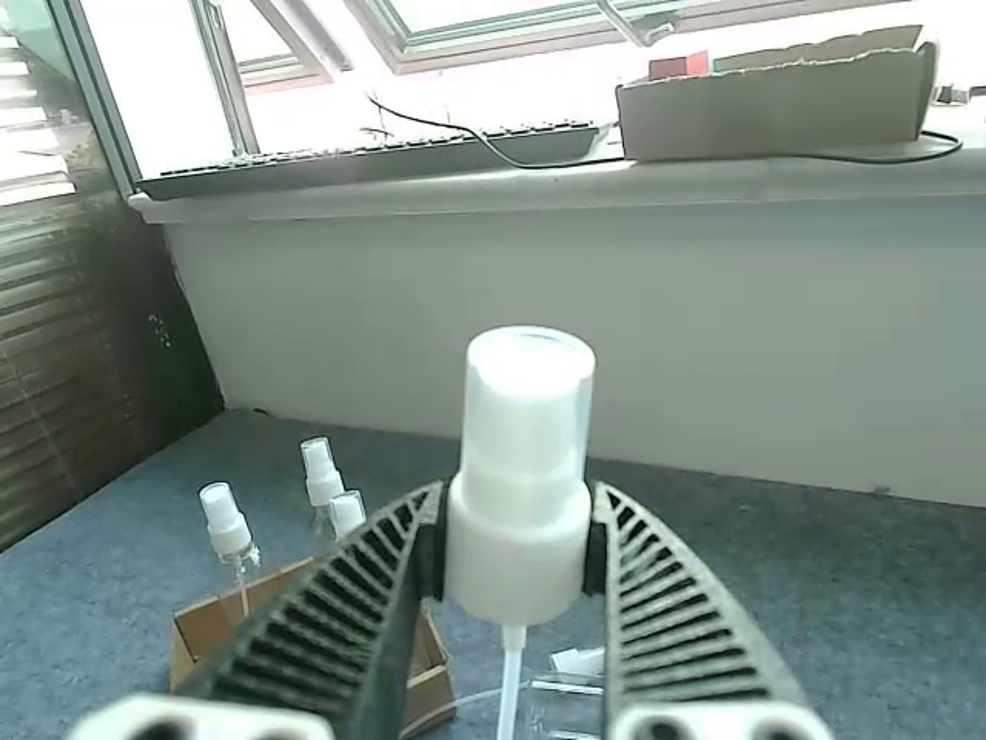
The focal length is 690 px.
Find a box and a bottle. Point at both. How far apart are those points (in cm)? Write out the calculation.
Box: pixel (848, 91), depth: about 38.2 cm
Bottle: pixel (231, 538), depth: about 39.0 cm
Gap in the image plane: about 42.1 cm
Depth gap = 39.0 - 38.2 = 0.8 cm
Total distance = sqrt(gap in the image plane^2 + depth gap^2) = sqrt(42.1^2 + 0.8^2) = 42.1 cm
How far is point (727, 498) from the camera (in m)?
0.555
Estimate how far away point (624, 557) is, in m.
0.105
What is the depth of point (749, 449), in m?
0.567
